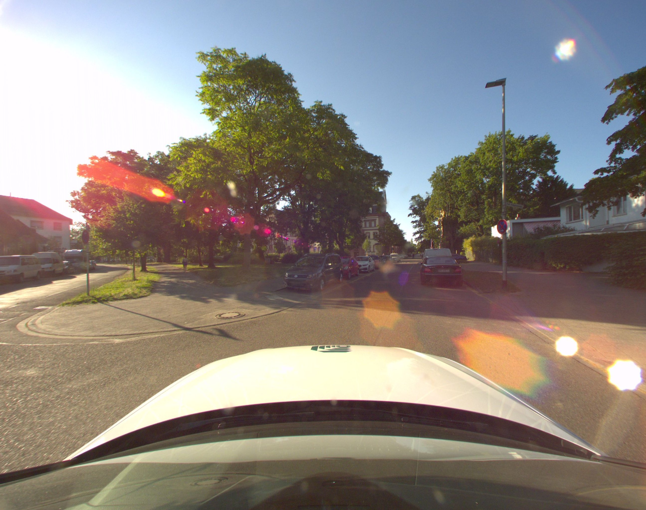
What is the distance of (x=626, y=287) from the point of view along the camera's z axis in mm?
9280

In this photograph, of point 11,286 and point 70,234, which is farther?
point 70,234

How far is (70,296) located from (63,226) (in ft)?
238

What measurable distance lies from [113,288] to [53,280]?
12988mm

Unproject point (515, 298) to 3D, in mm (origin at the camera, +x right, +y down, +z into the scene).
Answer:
(6155, 1466, 7930)

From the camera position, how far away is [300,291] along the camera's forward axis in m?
10.7

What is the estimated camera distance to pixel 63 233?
59.7m

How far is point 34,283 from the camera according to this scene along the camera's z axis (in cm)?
1718

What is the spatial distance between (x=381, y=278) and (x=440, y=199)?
1767 inches

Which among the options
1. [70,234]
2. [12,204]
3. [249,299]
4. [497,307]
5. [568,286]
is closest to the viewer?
[497,307]

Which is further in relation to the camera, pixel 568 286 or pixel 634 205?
pixel 634 205

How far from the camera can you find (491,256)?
93.0 feet

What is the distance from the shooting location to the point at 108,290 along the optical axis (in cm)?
1145

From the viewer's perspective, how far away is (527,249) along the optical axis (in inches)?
789

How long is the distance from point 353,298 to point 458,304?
3.31 meters

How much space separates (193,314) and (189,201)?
964cm

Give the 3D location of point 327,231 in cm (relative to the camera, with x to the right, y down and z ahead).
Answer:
(-3, -270, 3051)

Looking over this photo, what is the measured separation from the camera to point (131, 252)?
17.9 metres

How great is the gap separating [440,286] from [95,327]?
1211 centimetres

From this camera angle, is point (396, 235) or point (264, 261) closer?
point (264, 261)

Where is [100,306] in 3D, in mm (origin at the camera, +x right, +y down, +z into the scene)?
(-7962, 1821, 8477)

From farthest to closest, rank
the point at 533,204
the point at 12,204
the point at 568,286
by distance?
the point at 12,204, the point at 533,204, the point at 568,286

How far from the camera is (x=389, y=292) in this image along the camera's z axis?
377 inches
